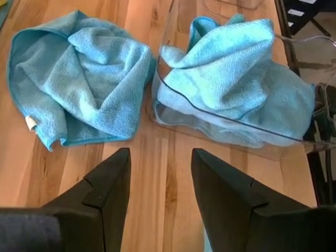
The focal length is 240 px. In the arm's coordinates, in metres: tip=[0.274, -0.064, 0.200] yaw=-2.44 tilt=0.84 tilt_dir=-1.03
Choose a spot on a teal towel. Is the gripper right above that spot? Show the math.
Teal towel: at (237, 70)
Going straight down, the gripper lands at: (120, 212)
Gap right in the image ≈ 0.108 m
Gap up in the image ≈ 0.131 m
Image right, in the arm's axes = (cos(yaw), sin(yaw)) = (cos(-2.44), sin(-2.44)) = (-0.764, -0.645)
Image up, in the arm's axes = (-sin(yaw), cos(yaw)) = (0.645, -0.764)
Move = gap right × image right + gap up × image up = 0.108 × (-0.764, -0.645) + 0.131 × (0.645, -0.764) = (0.002, -0.170) m
Target = tip + move = (0.274, -0.064) + (0.002, -0.170) = (0.276, -0.234) m
Length of the move = √(0.002² + (-0.170)²) = 0.170 m
Lined up (within 0.02 m)? 0.170 ≥ 0.02, so no
